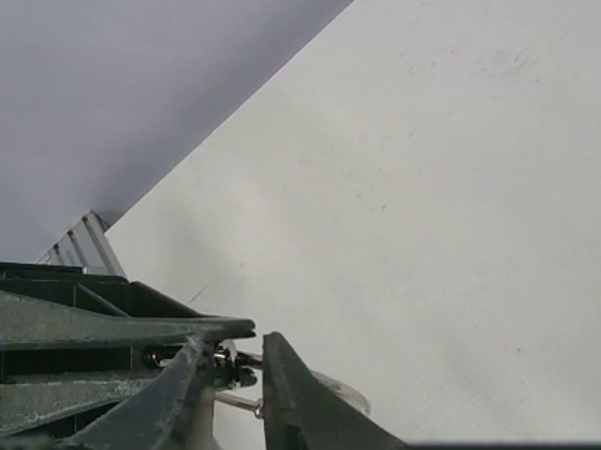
Prompt: Is the camera more than 50cm away from point (531, 60)?
Response: Yes

Prompt: What's the camera's distance to point (169, 54)? Reply in plain English.
Response: It's 75cm away.

Prompt: Tell me if point (326, 24) is farther away than point (441, 19).
Response: Yes

Prompt: Need depth of point (2, 113) from the camera. Reply in plain English.
Response: Approximately 68cm.

Prompt: How far back from the lens is point (145, 251)? Reply in plain English.
Response: 71cm, roughly.

Prompt: how far away is point (71, 273) from the camera in this shot
Reply in plain English.
Response: 21cm or so.

Prompt: What is the direct line distance between point (326, 24) and point (169, 54)? Reply in plain English.
Response: ~23cm

